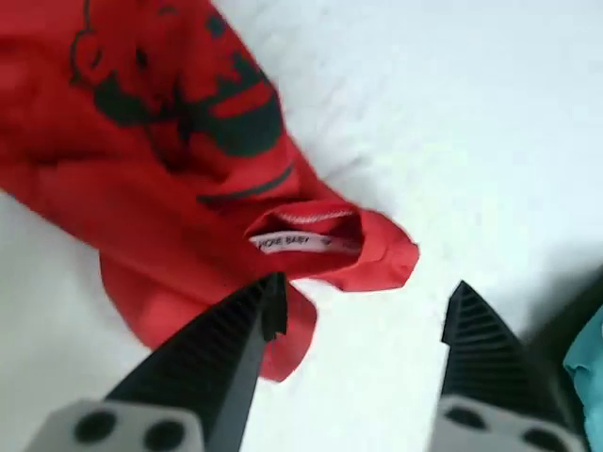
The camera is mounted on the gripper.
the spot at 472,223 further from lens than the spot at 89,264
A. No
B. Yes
B. Yes
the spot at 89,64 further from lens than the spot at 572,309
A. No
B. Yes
A. No
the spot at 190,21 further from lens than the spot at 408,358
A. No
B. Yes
A. No
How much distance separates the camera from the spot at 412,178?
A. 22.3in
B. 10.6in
B. 10.6in
